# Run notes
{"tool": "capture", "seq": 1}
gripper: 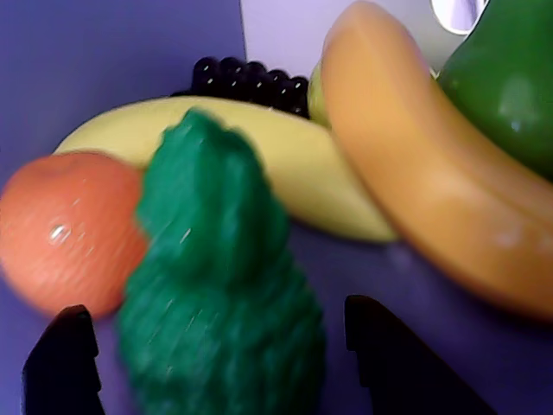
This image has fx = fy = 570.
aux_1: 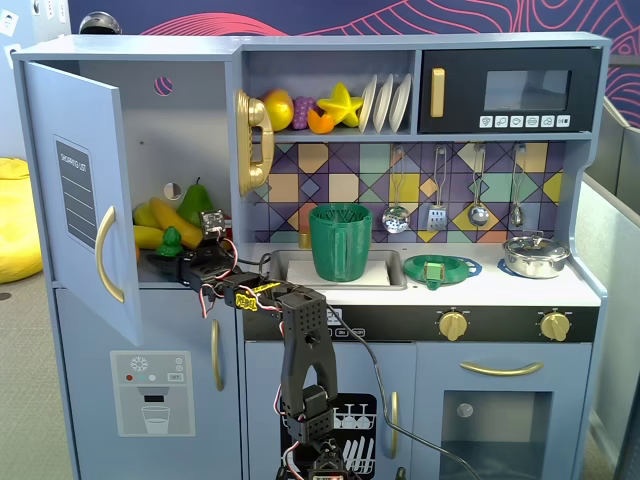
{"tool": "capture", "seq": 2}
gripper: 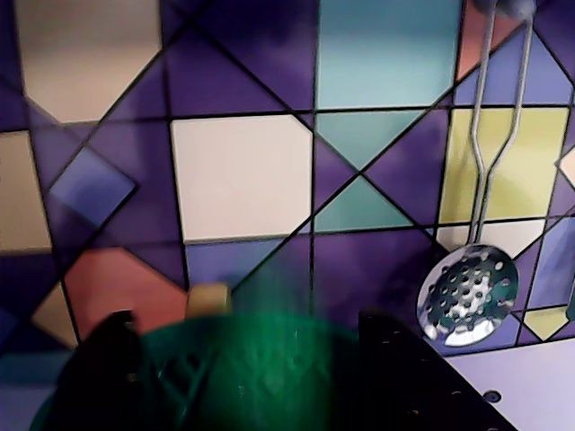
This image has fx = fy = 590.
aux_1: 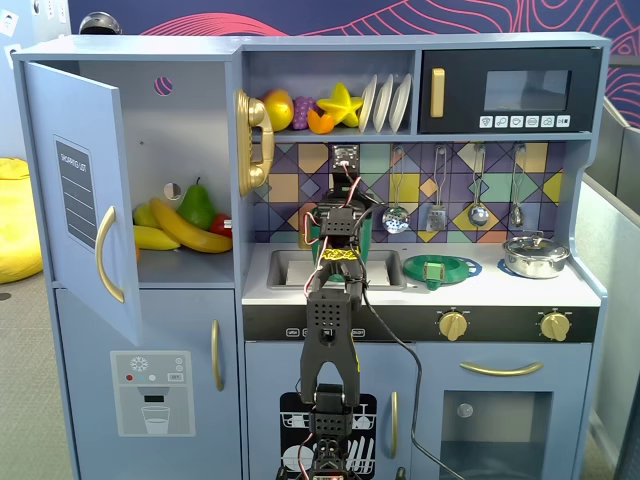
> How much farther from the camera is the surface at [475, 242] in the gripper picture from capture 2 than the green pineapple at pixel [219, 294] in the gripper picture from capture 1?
15cm.
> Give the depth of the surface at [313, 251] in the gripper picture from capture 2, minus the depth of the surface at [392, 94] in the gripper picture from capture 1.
7cm.
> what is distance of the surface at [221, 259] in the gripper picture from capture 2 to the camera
22cm.
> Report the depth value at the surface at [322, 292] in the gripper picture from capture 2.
24cm.
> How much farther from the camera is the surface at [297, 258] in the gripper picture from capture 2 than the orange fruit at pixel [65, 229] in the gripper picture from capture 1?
8cm.
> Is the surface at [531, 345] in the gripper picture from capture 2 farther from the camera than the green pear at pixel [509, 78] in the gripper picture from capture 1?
Yes.
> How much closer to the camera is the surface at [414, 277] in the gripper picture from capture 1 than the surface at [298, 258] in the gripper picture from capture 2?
6cm.
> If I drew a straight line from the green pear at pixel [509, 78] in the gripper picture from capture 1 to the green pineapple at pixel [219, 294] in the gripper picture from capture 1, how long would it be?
13cm.
